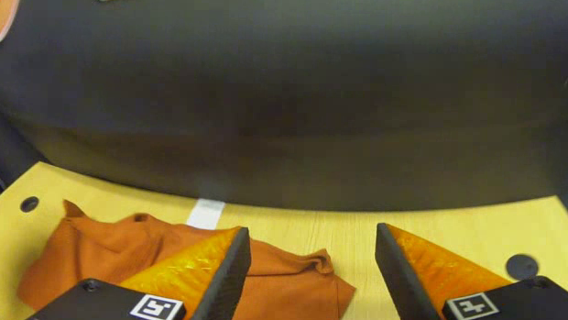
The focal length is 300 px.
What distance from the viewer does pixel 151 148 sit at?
372 millimetres

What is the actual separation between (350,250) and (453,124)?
22.1 cm

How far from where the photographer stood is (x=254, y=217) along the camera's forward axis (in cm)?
43.6

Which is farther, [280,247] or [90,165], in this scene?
[90,165]

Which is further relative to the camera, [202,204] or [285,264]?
[202,204]

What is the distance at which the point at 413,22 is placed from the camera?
193mm

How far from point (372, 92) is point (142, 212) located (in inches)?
16.64

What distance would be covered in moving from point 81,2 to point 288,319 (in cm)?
46.0

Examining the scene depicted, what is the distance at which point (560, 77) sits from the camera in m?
0.193

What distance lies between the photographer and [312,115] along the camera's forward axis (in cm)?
28.0

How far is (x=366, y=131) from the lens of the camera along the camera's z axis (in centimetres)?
28.6

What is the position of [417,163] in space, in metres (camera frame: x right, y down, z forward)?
(0.153, 0.009, 0.315)

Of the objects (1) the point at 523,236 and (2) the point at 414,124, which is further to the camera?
(1) the point at 523,236

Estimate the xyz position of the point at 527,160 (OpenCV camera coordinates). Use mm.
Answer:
(315, 18, 289)

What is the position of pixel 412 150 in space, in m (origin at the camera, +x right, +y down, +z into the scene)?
(0.140, -0.008, 0.300)

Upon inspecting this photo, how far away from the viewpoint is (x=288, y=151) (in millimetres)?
327

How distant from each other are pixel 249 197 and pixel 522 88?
38.5 cm

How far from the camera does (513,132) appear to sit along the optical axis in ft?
0.844

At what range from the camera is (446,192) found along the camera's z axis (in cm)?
35.4

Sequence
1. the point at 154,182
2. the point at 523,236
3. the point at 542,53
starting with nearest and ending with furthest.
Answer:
1. the point at 542,53
2. the point at 523,236
3. the point at 154,182

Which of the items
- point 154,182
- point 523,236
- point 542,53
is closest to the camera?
point 542,53

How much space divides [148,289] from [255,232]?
0.327 metres

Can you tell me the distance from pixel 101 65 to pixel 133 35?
0.072 m
